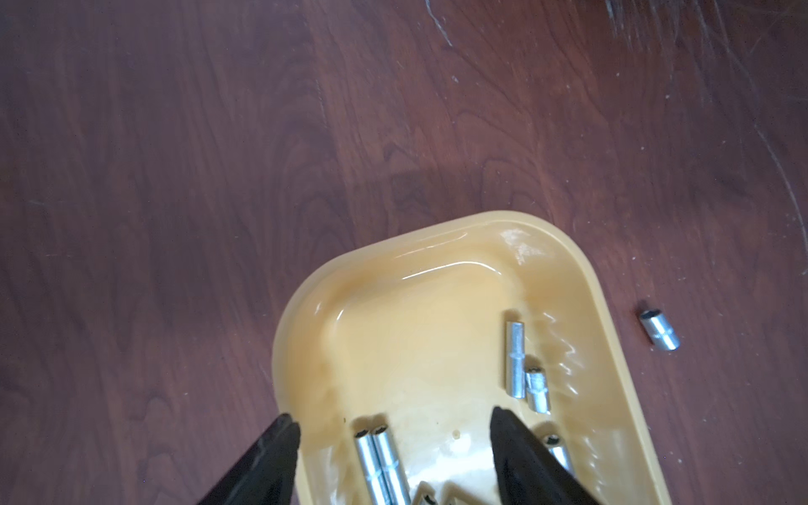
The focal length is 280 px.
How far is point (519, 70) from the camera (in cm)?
22.5
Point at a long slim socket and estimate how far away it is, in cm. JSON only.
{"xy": [514, 328], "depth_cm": 19.6}
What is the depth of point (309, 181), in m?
0.21
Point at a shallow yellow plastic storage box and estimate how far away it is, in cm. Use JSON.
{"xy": [391, 335], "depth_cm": 19.7}
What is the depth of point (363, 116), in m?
0.22
